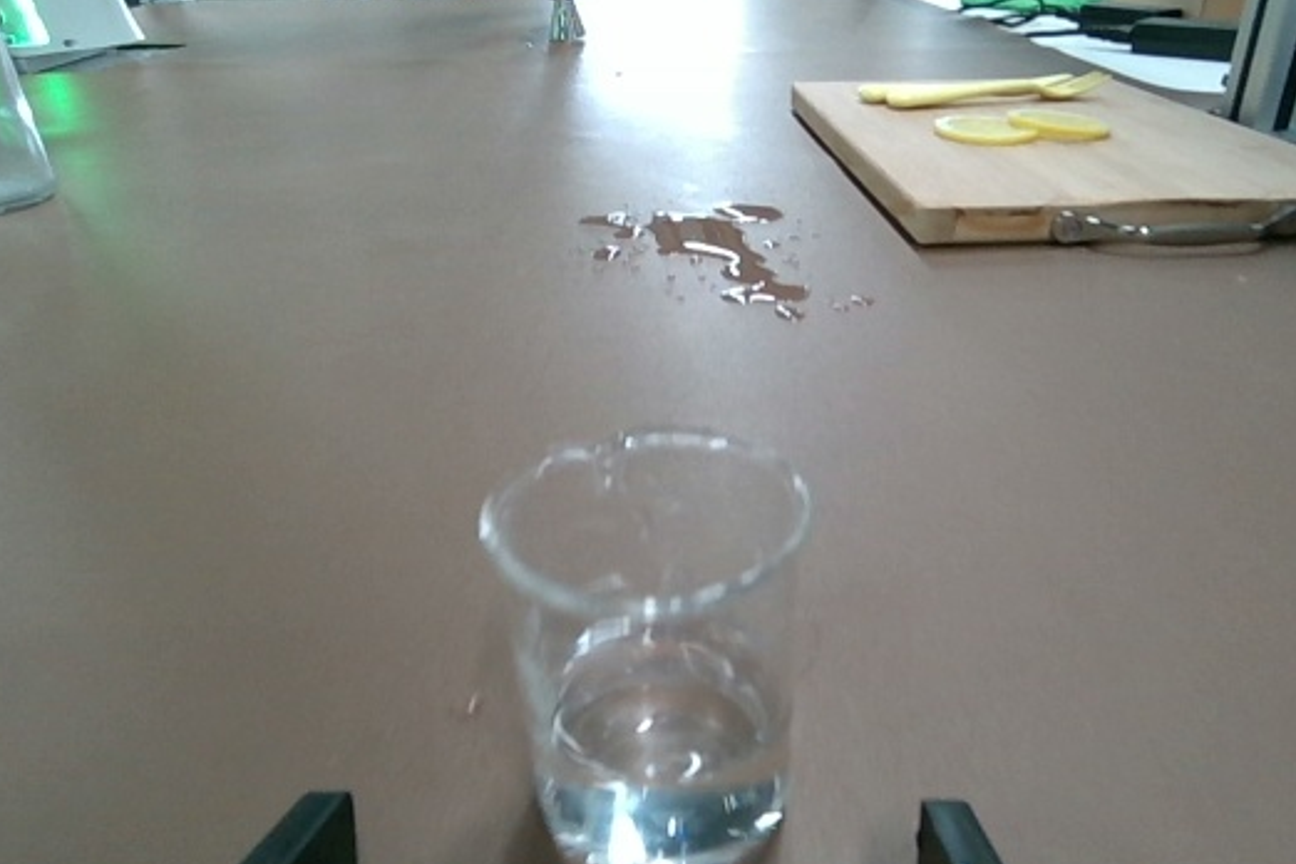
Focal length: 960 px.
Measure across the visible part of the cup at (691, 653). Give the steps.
Physical span ≈ 5.6 cm
Edges: (521, 691), (791, 632)
Apparent span = √((791 - 521)² + (691 - 632)²) = 276 px
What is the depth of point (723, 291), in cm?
38.3
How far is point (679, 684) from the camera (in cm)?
18.1
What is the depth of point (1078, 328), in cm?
34.6
